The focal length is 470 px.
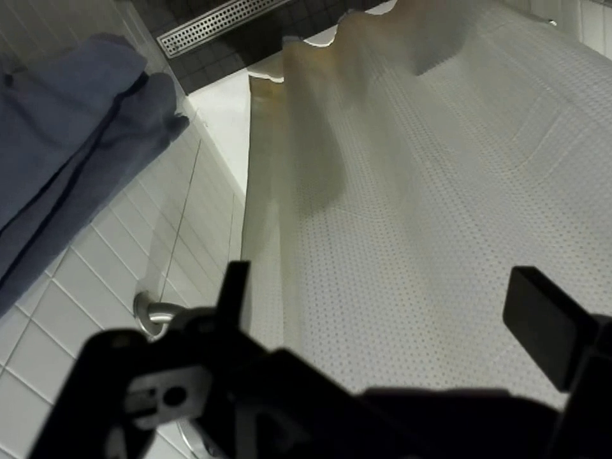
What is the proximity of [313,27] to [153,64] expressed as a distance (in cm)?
49.1

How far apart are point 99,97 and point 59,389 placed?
0.403m

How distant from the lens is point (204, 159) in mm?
1457

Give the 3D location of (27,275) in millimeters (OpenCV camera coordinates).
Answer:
(-286, 47, 472)

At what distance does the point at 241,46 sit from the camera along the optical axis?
4.813 ft

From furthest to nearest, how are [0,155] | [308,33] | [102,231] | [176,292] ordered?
[308,33] → [176,292] → [102,231] → [0,155]

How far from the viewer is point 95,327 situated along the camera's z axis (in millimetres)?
710

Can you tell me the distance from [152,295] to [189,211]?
0.362 meters

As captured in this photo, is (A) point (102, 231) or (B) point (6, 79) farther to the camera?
(A) point (102, 231)

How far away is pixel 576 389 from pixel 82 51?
0.749m

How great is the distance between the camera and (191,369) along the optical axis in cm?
10.8

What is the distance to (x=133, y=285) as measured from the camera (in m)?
0.848

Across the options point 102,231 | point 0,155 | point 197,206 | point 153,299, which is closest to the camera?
point 0,155

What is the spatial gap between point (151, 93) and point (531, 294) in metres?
0.785

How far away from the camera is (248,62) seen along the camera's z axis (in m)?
1.498

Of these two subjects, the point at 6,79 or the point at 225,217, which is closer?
the point at 6,79

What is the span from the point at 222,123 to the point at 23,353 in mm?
1147

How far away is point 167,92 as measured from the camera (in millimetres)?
836

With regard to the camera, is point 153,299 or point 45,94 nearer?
point 45,94

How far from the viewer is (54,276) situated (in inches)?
26.11

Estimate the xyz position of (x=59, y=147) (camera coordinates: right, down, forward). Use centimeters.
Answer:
(-30.1, -10.0, 56.4)

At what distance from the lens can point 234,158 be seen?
1.651 metres

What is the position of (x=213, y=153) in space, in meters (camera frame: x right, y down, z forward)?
(-0.313, -0.257, 1.567)
